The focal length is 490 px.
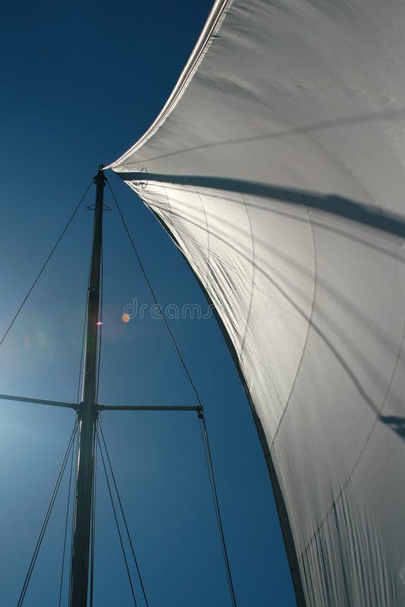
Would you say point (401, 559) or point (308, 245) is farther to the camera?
point (308, 245)

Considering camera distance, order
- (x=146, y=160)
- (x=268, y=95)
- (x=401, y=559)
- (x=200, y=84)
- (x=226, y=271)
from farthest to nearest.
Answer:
1. (x=146, y=160)
2. (x=226, y=271)
3. (x=200, y=84)
4. (x=268, y=95)
5. (x=401, y=559)

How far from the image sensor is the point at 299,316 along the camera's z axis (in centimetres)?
439

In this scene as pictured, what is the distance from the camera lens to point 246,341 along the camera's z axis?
602cm

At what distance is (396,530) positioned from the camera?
2.88 meters

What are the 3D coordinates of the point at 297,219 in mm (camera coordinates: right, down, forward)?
(820, -730, 4247)

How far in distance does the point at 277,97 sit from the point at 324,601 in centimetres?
401

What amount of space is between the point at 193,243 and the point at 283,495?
14.5 feet

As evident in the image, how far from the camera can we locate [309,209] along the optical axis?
3976 millimetres

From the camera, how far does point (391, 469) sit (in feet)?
9.66

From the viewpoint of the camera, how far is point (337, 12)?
280cm

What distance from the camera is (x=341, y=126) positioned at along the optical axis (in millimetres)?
3181

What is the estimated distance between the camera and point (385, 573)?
2992 millimetres

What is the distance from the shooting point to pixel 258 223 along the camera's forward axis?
206 inches

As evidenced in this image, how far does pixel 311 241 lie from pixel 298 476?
2119 millimetres

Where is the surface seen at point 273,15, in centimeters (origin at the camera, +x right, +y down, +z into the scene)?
(49, -201, 342)

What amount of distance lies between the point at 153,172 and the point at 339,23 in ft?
17.7

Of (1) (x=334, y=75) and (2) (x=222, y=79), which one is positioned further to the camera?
(2) (x=222, y=79)

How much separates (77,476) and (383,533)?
11.8ft

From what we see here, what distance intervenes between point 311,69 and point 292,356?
2392 millimetres

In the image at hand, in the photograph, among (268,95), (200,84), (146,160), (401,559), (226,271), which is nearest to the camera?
(401,559)

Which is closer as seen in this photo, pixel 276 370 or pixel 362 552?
pixel 362 552

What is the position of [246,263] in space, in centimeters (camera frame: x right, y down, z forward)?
(53, -48, 584)
